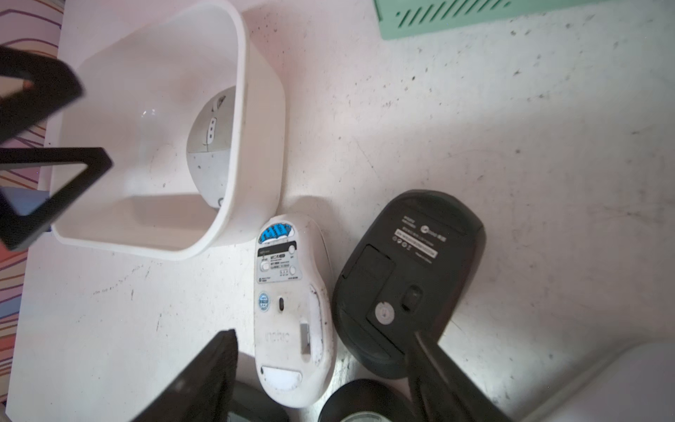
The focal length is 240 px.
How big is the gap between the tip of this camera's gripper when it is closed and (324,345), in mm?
41

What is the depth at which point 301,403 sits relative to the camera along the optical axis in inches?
5.32

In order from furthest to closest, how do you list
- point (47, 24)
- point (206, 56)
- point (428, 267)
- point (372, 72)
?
1. point (47, 24)
2. point (206, 56)
3. point (372, 72)
4. point (428, 267)

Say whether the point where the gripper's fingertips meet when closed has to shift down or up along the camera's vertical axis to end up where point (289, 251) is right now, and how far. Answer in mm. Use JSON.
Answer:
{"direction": "up", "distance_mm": 26}

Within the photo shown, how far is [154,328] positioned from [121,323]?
0.064 m

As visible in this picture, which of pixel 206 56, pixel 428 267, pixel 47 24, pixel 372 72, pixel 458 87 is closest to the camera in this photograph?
pixel 428 267

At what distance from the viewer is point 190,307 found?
229mm

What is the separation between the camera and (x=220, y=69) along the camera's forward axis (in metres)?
0.235

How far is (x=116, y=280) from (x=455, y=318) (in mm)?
365

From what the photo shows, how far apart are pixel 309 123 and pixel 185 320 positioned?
0.210 m

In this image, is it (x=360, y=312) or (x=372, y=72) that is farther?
(x=372, y=72)

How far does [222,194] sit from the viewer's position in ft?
0.615

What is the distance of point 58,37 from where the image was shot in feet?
1.582

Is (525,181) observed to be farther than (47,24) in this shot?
No

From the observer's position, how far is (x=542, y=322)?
0.394 ft

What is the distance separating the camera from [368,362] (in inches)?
4.90

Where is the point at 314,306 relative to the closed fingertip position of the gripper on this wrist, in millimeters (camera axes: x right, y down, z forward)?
(-7, 1, 41)

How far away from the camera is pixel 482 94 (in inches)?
5.54

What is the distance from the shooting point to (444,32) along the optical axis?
0.501 feet

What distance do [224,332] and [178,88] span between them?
0.935 ft

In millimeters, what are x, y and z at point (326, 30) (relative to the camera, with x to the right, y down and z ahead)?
(1, -137, 192)

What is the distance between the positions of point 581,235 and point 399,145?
102 mm

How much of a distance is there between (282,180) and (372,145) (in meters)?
0.077

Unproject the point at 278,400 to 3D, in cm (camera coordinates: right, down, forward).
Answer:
(-2.8, 10.4, 13.9)

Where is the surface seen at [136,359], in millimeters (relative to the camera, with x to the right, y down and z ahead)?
(-208, 152, 258)

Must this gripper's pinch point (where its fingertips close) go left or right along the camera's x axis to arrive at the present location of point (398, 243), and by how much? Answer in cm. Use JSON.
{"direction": "right", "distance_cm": 3.9}

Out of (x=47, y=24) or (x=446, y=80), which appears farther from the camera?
(x=47, y=24)
